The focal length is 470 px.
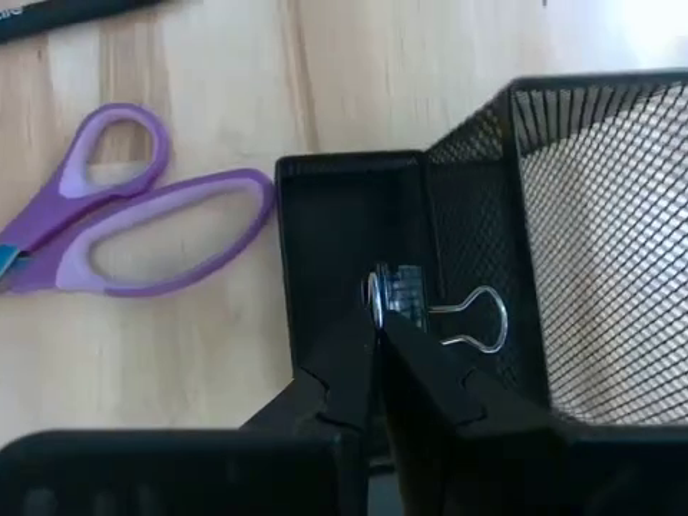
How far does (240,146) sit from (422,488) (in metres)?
0.158

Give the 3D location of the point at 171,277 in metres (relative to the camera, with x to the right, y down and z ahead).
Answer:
(-0.072, 0.008, 0.193)

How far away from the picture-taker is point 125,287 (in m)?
0.183

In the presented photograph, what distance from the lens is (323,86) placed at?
0.201 meters

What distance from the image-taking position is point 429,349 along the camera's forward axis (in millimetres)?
84

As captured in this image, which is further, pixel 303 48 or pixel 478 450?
pixel 303 48

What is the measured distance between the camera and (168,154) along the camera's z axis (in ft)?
0.628

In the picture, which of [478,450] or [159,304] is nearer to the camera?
[478,450]

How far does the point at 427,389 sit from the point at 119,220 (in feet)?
0.522

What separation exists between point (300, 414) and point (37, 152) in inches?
7.14

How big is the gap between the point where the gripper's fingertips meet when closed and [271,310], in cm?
9.6

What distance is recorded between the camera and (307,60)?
200 mm

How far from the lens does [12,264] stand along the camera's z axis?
17.8 cm

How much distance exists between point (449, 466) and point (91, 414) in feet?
0.550

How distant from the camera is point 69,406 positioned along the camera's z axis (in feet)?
0.589

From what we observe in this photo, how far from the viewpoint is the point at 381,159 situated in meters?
0.199

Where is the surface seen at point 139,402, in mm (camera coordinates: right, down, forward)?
(-81, 57, 184)

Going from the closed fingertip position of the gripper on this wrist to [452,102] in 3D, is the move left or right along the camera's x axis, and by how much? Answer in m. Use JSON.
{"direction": "right", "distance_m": 0.039}

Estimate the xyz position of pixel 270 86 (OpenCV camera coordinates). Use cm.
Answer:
(-3.1, -7.3, 19.7)

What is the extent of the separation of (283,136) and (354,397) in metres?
0.153

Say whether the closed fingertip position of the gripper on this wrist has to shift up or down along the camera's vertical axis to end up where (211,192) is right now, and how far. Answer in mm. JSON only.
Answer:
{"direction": "up", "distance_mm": 45}

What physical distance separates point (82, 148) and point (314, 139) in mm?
94

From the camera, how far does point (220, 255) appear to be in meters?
0.192

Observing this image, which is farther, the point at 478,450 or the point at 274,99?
the point at 274,99

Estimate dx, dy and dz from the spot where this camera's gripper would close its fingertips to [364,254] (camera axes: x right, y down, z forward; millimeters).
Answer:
(-1, -20, 87)
